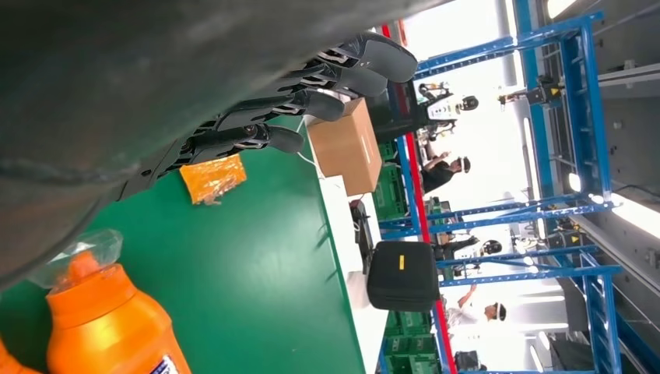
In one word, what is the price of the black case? Unknown
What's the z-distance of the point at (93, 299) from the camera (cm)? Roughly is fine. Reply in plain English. Roughly 24 cm from the viewpoint.
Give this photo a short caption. Robot hand over a green work table
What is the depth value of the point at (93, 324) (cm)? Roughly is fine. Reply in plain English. I'd say 24 cm.
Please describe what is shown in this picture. A dark robotic hand reaches over a green table holding orange bottles and an orange packet, with a cardboard box, a black case, blue metal frames and people in the background.
